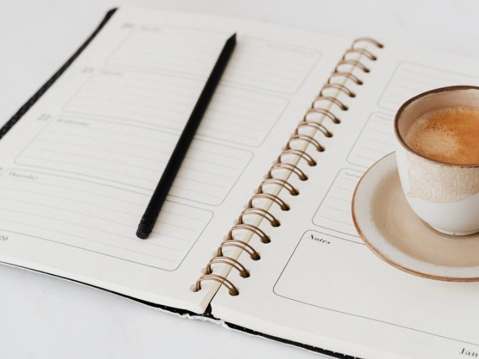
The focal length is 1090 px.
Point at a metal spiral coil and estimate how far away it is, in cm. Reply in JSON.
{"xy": [288, 166], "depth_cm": 60.5}
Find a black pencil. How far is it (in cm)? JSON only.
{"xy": [185, 142], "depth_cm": 63.5}
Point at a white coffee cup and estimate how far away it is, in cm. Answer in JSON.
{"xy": [478, 182], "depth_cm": 51.7}
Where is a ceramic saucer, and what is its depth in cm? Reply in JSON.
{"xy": [449, 250], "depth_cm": 54.0}
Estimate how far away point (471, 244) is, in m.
0.543
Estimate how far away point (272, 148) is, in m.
0.634
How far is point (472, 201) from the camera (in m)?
0.525
